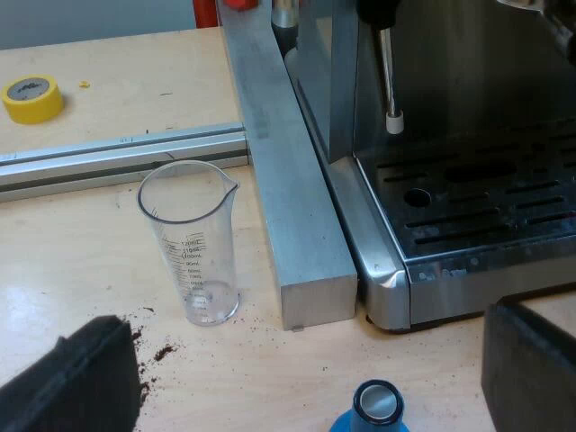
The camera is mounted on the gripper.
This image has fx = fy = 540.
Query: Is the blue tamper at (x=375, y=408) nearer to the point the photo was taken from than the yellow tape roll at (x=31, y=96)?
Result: Yes
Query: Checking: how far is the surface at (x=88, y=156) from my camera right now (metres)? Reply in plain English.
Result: The distance from the camera to the surface at (x=88, y=156) is 0.49 metres.
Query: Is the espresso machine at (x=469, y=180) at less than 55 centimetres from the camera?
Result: Yes
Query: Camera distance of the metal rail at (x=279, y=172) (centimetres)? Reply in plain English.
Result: The distance between the lens and the metal rail at (x=279, y=172) is 42 centimetres.
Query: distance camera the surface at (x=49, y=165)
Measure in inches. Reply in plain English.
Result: From the lens, the surface at (x=49, y=165) is about 19 inches away.
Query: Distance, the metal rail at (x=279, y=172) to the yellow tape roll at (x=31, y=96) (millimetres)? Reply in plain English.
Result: The segment joining the metal rail at (x=279, y=172) and the yellow tape roll at (x=31, y=96) has a length of 300 millimetres.
